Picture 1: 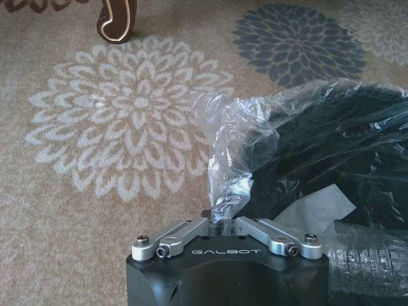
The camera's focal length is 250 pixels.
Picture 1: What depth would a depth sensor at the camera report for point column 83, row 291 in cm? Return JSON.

{"result_cm": 37.3}

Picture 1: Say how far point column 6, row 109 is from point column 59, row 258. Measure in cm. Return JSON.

{"result_cm": 33.3}

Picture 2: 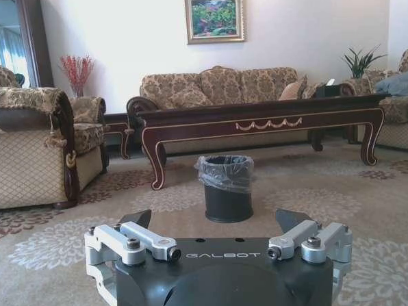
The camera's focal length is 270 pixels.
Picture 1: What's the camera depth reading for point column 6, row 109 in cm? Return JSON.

{"result_cm": 50.9}

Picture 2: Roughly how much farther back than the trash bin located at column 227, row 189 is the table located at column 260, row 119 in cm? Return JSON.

{"result_cm": 63.8}

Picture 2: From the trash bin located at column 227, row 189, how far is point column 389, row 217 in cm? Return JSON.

{"result_cm": 67.9}

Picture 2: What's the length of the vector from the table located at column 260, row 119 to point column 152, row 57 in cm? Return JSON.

{"result_cm": 236.6}

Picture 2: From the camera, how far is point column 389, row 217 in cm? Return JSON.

{"result_cm": 112.0}

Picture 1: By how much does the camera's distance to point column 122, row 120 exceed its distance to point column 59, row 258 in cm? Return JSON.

{"result_cm": 13.4}

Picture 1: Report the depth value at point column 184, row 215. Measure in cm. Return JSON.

{"result_cm": 44.5}

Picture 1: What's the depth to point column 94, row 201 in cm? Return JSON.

{"result_cm": 43.9}

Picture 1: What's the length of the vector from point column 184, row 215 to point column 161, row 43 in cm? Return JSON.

{"result_cm": 45.2}

